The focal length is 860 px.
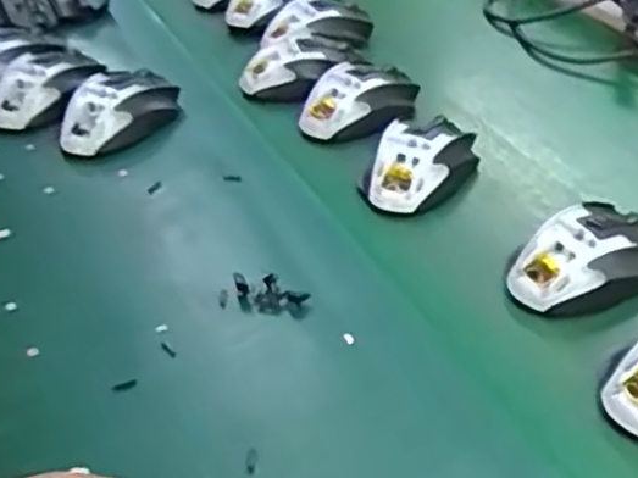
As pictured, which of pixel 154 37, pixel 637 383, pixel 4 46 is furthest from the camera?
pixel 154 37

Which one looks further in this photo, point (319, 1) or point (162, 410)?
point (319, 1)

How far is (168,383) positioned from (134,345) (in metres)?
0.037

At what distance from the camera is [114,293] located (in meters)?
0.582

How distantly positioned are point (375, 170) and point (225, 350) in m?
0.199

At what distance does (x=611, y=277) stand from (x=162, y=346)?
0.289m

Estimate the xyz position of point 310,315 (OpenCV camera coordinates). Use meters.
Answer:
(-0.006, 0.050, 0.562)

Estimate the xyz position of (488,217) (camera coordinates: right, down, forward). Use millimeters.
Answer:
(129, -16, 647)

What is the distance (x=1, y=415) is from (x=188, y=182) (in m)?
0.246

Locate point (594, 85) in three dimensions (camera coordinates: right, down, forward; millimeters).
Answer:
(265, -147, 816)

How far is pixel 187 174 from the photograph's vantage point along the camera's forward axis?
69.0cm

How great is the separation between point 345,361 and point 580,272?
16.3 centimetres

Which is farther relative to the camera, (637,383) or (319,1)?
(319,1)

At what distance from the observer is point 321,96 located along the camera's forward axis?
745mm

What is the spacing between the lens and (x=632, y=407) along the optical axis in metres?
0.473

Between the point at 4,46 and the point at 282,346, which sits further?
the point at 4,46

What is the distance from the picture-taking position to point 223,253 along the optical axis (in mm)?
607

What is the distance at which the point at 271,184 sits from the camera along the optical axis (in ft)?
2.244

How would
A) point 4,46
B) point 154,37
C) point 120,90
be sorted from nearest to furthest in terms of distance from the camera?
1. point 120,90
2. point 4,46
3. point 154,37

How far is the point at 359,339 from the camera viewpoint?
53.6cm

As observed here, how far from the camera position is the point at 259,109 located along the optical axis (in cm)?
78.6

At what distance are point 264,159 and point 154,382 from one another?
10.02 inches

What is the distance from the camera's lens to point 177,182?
68.4 centimetres
